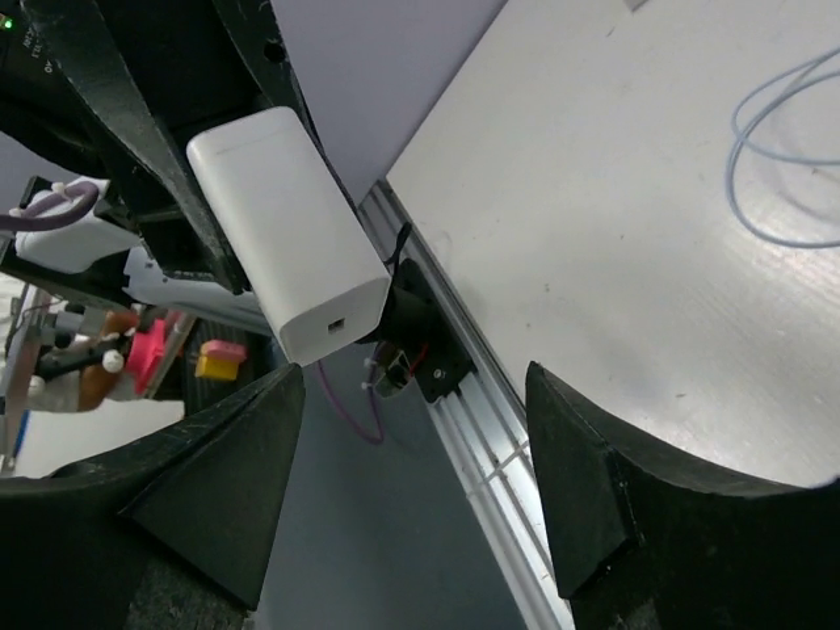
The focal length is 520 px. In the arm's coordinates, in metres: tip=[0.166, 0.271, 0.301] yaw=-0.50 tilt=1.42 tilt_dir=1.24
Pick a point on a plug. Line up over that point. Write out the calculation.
Plug: pixel (289, 236)
Where the gripper would land: (411, 376)
Error right in the image ≈ 0.006 m (measured parallel to the ground, though from here the point appears left of the landing spot)
Error up in the image ≈ 0.023 m
Image right, in the arm's axes = (cos(yaw), sin(yaw)) = (cos(-0.50), sin(-0.50)) = (0.878, -0.479)
Image up, in the arm's axes = (-sin(yaw), cos(yaw)) = (0.479, 0.878)
Move = error right × image right + error up × image up = 0.006 × (0.878, -0.479) + 0.023 × (0.479, 0.878) = (0.016, 0.017) m
New position = tip + move = (0.166, 0.271) + (0.016, 0.017) = (0.182, 0.288) m
Length of the move = √(0.016² + 0.017²) = 0.023 m
Lined up to begin with (within 0.02 m)? 0.023 ≥ 0.02, so no
